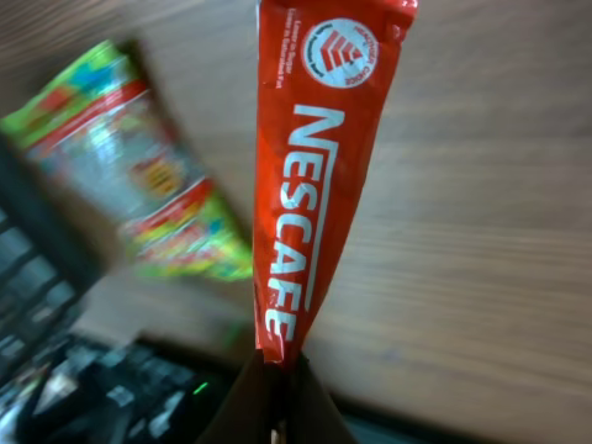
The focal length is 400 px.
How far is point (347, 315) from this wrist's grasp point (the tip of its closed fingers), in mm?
207

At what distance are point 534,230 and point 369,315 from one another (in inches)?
5.04

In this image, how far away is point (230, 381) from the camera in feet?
1.44

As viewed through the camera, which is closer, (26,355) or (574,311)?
(574,311)

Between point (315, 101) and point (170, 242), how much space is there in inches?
8.33

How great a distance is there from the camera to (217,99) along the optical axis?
8.45 inches

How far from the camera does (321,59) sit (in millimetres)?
69

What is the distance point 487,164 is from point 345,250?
0.330 feet

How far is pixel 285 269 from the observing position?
0.08 m

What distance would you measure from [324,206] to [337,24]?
0.103 feet

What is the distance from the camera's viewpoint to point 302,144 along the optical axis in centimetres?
7.2

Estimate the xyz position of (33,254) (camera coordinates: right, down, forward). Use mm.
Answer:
(-257, 32, 379)

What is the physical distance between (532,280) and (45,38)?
12.27 inches

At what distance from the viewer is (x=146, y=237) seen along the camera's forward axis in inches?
10.38

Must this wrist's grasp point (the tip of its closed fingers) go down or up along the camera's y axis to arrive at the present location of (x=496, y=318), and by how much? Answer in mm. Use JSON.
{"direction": "down", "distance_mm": 21}

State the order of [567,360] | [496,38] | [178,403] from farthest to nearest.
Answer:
[178,403] → [567,360] → [496,38]

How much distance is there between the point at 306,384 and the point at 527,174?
0.15m

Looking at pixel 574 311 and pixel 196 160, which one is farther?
pixel 196 160

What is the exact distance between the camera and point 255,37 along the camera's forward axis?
0.597 ft

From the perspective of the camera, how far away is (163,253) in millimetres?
277

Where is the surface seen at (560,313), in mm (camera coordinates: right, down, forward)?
(137, 48, 211)

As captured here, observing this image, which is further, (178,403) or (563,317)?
(178,403)

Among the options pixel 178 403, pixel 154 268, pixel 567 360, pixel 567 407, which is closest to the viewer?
pixel 567 360

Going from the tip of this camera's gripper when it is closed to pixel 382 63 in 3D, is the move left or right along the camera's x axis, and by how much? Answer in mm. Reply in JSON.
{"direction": "right", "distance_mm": 19}

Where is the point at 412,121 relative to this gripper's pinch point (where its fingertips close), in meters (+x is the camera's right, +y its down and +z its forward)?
(0.055, -0.079, 0.082)

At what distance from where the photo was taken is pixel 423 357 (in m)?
0.29

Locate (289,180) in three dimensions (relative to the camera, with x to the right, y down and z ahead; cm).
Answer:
(-0.1, -0.8, 7.4)
